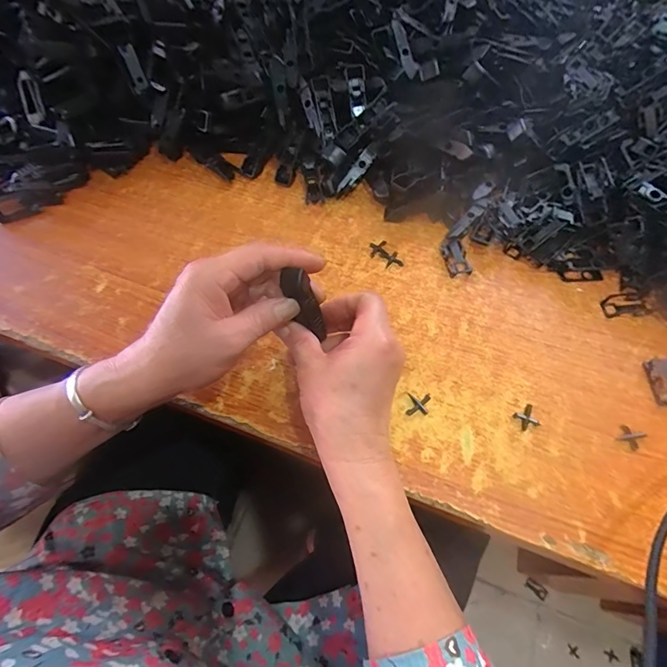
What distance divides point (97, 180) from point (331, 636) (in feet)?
1.73

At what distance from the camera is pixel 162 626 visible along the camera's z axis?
0.34m

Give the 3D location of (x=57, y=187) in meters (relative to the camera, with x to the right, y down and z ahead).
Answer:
(-0.293, -0.155, 0.453)

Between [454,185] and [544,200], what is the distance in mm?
84

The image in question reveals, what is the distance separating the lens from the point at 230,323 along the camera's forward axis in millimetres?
283

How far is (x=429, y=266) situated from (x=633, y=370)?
0.620 feet

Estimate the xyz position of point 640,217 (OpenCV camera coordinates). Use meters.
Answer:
(0.254, -0.096, 0.353)

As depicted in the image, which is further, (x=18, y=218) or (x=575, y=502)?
(x=18, y=218)

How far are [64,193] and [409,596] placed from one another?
19.46 inches

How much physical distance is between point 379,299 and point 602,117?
11.29 inches

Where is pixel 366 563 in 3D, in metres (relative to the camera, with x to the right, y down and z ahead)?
(0.020, 0.138, 0.257)

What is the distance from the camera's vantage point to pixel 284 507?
2.750ft

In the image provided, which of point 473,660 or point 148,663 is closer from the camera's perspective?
point 473,660

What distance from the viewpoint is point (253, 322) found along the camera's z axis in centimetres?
29.4

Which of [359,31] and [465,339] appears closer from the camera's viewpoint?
[465,339]

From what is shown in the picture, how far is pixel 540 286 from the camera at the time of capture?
39.3cm

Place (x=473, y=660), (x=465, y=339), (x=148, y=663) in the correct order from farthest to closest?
(x=465, y=339)
(x=148, y=663)
(x=473, y=660)

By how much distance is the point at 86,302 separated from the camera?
0.40m

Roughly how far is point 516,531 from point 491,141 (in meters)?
0.36

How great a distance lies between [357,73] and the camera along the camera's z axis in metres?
0.43

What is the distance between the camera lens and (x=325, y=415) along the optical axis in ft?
0.90

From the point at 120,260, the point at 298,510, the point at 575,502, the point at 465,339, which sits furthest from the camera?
the point at 298,510

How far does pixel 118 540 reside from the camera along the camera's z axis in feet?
1.41
